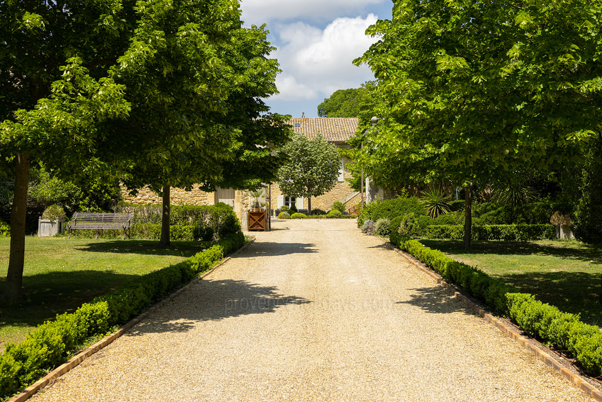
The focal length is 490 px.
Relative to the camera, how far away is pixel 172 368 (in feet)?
19.9

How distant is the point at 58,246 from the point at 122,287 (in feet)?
33.9

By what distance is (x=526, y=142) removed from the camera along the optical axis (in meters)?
6.74

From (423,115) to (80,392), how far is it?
622cm

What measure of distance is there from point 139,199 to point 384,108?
14.9 m

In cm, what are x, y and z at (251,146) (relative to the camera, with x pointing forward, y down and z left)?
(1857, -205, 185)

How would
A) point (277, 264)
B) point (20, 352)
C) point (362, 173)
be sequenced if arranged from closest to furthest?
point (20, 352) < point (277, 264) < point (362, 173)

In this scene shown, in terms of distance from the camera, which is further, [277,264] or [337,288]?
[277,264]

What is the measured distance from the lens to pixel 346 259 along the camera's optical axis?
1627 cm

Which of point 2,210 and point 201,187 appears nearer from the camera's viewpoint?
point 201,187

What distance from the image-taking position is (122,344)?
7091 mm

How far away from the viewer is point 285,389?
5320 mm

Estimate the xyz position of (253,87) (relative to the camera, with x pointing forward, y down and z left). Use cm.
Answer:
(1816, -418, 176)

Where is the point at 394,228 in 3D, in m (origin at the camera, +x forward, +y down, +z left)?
(24.35, 1.39, -4.66)

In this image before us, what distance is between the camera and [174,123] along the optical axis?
8479 mm

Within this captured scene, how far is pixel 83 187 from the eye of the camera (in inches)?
889

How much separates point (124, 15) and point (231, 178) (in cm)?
987

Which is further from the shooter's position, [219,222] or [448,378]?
[219,222]

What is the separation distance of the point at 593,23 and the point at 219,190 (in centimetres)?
2507

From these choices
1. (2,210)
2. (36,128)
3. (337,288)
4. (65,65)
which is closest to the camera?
(36,128)

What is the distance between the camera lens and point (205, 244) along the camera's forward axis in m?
19.9

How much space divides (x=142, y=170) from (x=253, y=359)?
14.4 feet

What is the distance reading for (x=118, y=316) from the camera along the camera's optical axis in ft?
26.1
